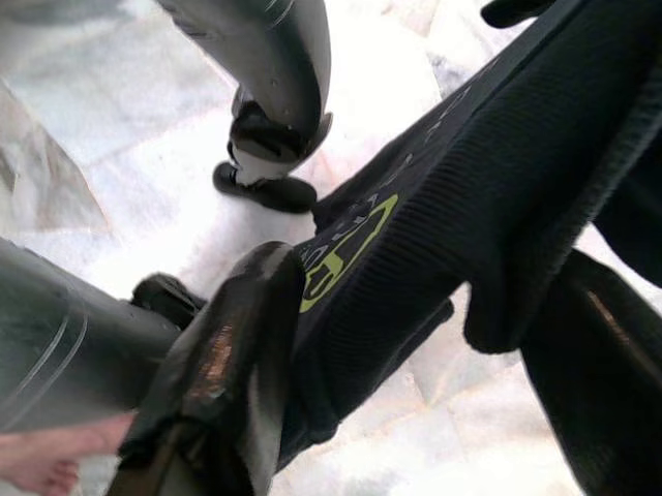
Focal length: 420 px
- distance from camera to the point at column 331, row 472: 73.5 centimetres
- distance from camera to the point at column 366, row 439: 75.3 centimetres
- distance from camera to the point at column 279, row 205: 76.8 centimetres
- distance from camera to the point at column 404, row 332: 7.7 centimetres
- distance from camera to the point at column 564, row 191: 6.8 centimetres
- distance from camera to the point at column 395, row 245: 7.1 centimetres
